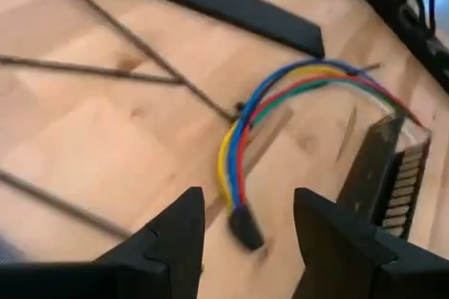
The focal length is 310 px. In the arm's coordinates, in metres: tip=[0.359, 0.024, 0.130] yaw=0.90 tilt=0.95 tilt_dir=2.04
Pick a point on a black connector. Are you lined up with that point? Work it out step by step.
Black connector: at (242, 222)
Spot straight below the gripper: (143, 254)
Error right in the picture: about 0.073 m
Error up in the picture: about 0.029 m
Picture right, in the arm's axes = (cos(yaw), sin(yaw)) = (cos(0.90), sin(0.90)) = (0.622, 0.783)
Picture up, in the arm's axes = (-sin(yaw), cos(yaw)) = (-0.783, 0.622)
Move = error right * picture right + error up * picture up = 0.073 * (0.622, 0.783) + 0.029 * (-0.783, 0.622) = (0.023, 0.075) m
Target = tip + move = (0.359, 0.024) + (0.023, 0.075) = (0.382, 0.099) m
Distance to move = sqrt(0.023^2 + 0.075^2) = 0.078 m
Lined up (within 0.02 m)? 0.078 >= 0.02, so no
